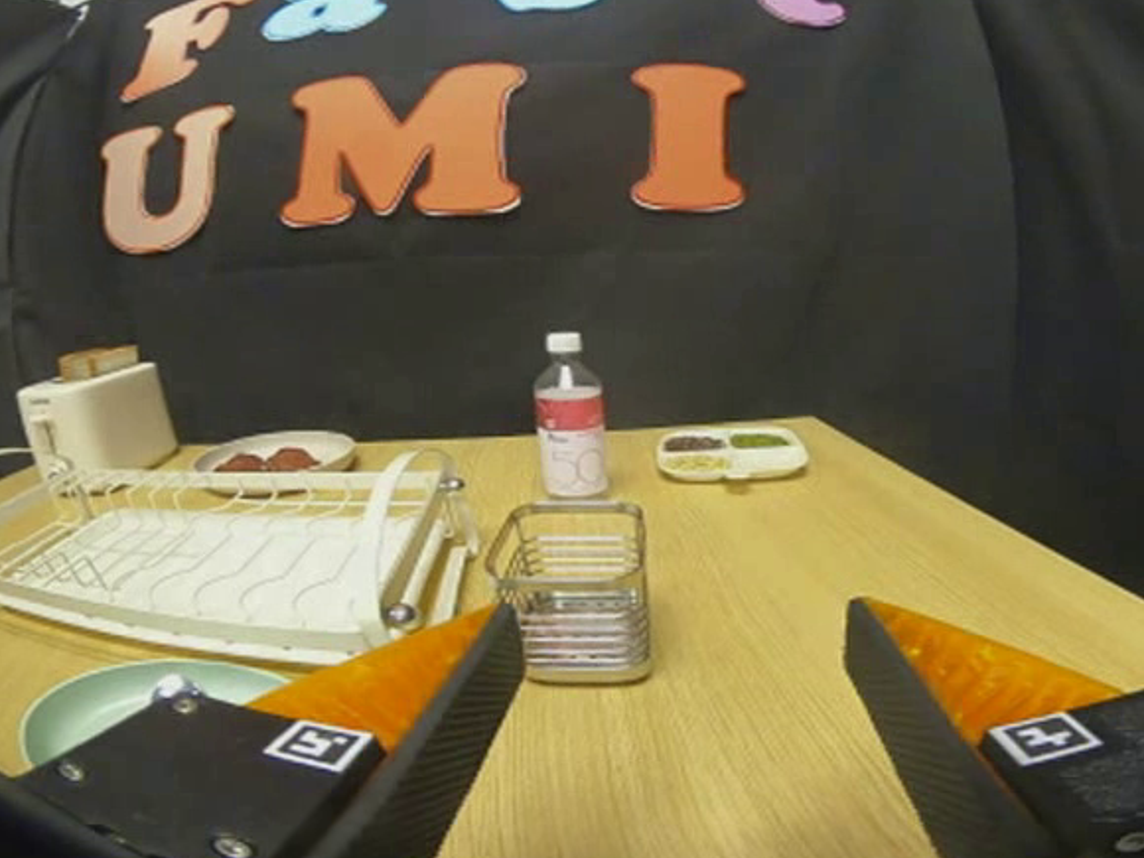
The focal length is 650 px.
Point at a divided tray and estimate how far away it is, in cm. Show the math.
Position in the image: (732, 450)
Opposite edges: (655, 454), (807, 454)
Size in the image = 807 − 655 = 152 px
Real size ≈ 15.8 cm
Distance from the camera = focal length × real size ÷ size in the image = 650 × 15.8 ÷ 152 = 67.6 cm
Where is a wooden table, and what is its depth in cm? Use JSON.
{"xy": [746, 762], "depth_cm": 23.1}
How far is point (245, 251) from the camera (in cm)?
76.8
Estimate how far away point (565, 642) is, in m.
0.29
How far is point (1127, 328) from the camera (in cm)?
68.0
